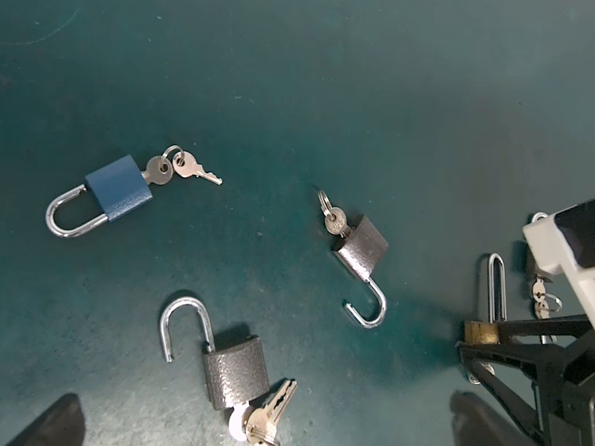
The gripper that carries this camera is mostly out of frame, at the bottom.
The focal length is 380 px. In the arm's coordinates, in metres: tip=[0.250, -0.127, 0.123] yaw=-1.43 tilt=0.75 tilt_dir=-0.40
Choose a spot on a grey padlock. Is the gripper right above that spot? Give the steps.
Grey padlock: at (236, 374)
Spot straight below the gripper: (164, 342)
Gap right in the picture ≈ 0.036 m
Gap up in the picture ≈ -0.017 m
Picture right, in the arm's axes = (cos(yaw), sin(yaw)) = (cos(-1.43), sin(-1.43)) = (0.140, -0.990)
Picture up, in the arm's axes = (-sin(yaw), cos(yaw)) = (0.990, 0.140)
Move = gap right · picture right + gap up · picture up = 0.036 · (0.140, -0.990) + (-0.017) · (0.990, 0.140) = (-0.012, -0.038) m
Goal = tip + move = (0.250, -0.127) + (-0.012, -0.038) = (0.238, -0.165) m
Length of the move = √((-0.012)² + (-0.038)²) = 0.040 m
Lined up (within 0.02 m)? 0.040 ≥ 0.02, so no
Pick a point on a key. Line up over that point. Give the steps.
Key: at (262, 421)
Spot straight below the gripper: (164, 342)
Gap right in the picture ≈ 0.053 m
Gap up in the picture ≈ -0.042 m
Picture right, in the arm's axes = (cos(yaw), sin(yaw)) = (cos(-1.43), sin(-1.43)) = (0.140, -0.990)
Picture up, in the arm's axes = (-sin(yaw), cos(yaw)) = (0.990, 0.140)
Move = gap right · picture right + gap up · picture up = 0.053 · (0.140, -0.990) + (-0.042) · (0.990, 0.140) = (-0.034, -0.058) m
Goal = tip + move = (0.250, -0.127) + (-0.034, -0.058) = (0.216, -0.185) m
Length of the move = √((-0.034)² + (-0.058)²) = 0.067 m
Lined up to begin with (within 0.02 m)? 0.067 ≥ 0.02, so no
